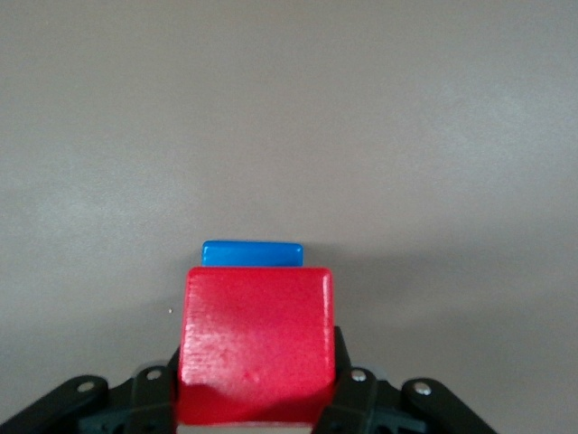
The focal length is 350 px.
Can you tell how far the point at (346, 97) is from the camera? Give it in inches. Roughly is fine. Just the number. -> 9
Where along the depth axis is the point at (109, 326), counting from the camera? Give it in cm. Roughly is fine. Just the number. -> 21
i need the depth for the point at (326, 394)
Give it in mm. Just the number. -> 116
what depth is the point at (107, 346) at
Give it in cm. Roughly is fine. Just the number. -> 21
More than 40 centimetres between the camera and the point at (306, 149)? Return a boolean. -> False
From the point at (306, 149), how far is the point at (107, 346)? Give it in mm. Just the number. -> 174
